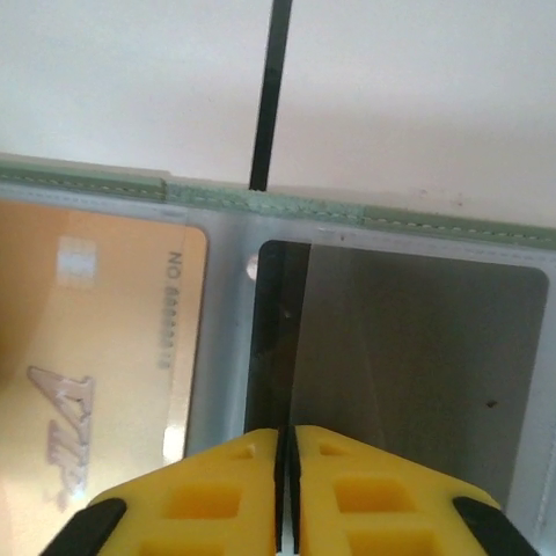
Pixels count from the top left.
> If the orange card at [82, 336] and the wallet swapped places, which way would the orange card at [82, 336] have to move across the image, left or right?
right
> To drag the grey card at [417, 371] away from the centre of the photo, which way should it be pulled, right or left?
right
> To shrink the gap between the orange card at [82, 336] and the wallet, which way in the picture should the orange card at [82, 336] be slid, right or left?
right
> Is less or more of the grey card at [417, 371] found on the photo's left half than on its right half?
less
